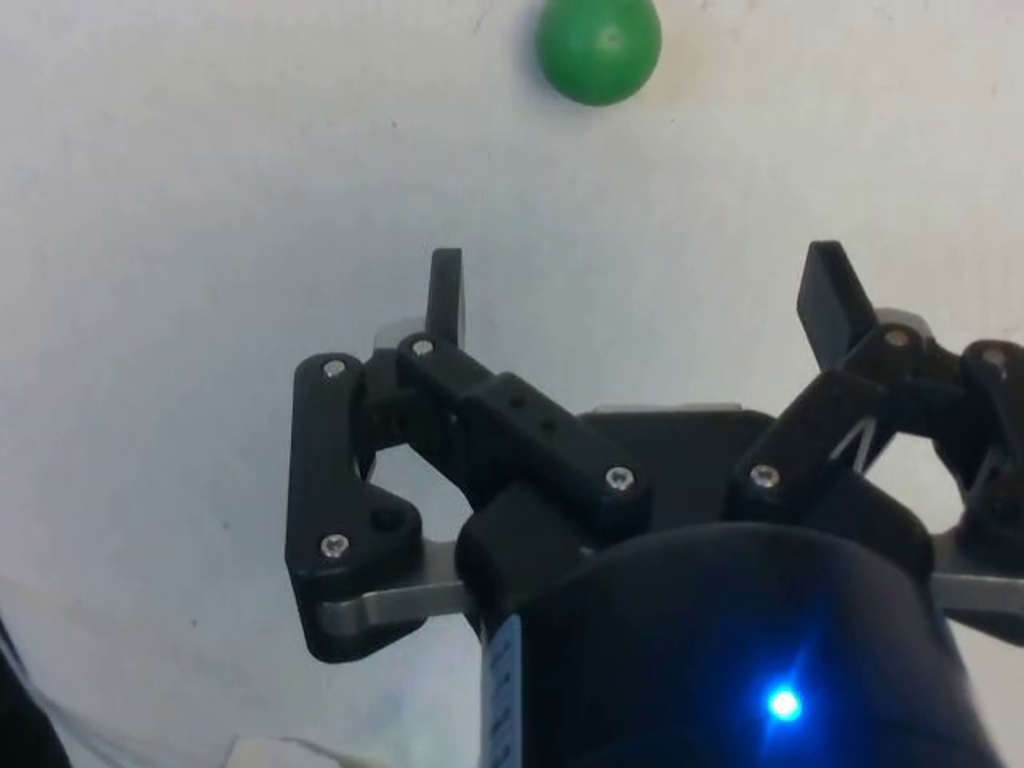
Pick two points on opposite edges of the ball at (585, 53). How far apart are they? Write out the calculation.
Actual size ~ 4.2 cm
Edges: (536, 53), (660, 53)
Apparent size = 660 - 536 = 124 px
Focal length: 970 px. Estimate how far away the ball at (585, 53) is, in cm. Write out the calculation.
Depth = focal length * actual size / apparent size = 970 * 4.2 / 124 = 32.9 cm
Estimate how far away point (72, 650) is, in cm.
60.2
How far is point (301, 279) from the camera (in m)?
0.435
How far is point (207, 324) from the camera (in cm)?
45.3
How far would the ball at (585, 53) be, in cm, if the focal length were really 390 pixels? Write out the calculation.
Depth = focal length * actual size / apparent size = 390 * 4.2 / 124 = 13.2 cm
